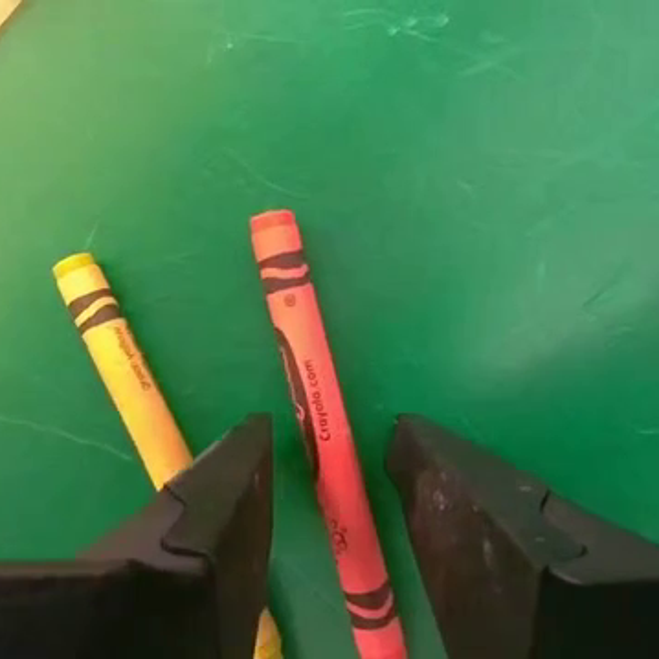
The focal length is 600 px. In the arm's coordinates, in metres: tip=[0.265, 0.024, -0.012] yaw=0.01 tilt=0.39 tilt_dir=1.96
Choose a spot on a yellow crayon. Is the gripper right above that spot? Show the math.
Yellow crayon: at (107, 331)
Going straight down, the gripper lands at: (341, 439)
Gap right in the image ≈ -0.042 m
Gap up in the image ≈ 0.019 m
Image right, in the arm's axes = (cos(yaw), sin(yaw)) = (cos(0.01), sin(0.01)) = (1.000, 0.010)
Image up, in the arm's axes = (-sin(yaw), cos(yaw)) = (-0.010, 1.000)
Move = gap right × image right + gap up × image up = -0.042 × (1.000, 0.010) + 0.019 × (-0.010, 1.000) = (-0.042, 0.019) m
Goal = tip + move = (0.265, 0.024) + (-0.042, 0.019) = (0.223, 0.043) m
Distance to move = √((-0.042)² + 0.019²) = 0.046 m
Lined up (within 0.02 m)? 0.046 ≥ 0.02, so no
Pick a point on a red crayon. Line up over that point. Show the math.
Red crayon: at (290, 292)
Going straight down, the gripper lands at: (341, 439)
Gap right in the image ≈ -0.008 m
Gap up in the image ≈ 0.026 m
Image right, in the arm's axes = (cos(yaw), sin(yaw)) = (cos(0.01), sin(0.01)) = (1.000, 0.010)
Image up, in the arm's axes = (-sin(yaw), cos(yaw)) = (-0.010, 1.000)
Move = gap right × image right + gap up × image up = -0.008 × (1.000, 0.010) + 0.026 × (-0.010, 1.000) = (-0.008, 0.026) m
Goal = tip + move = (0.265, 0.024) + (-0.008, 0.026) = (0.257, 0.050) m
Distance to move = √((-0.008)² + 0.026²) = 0.027 m
Lined up before moving (within 0.02 m)? 0.027 ≥ 0.02, so no
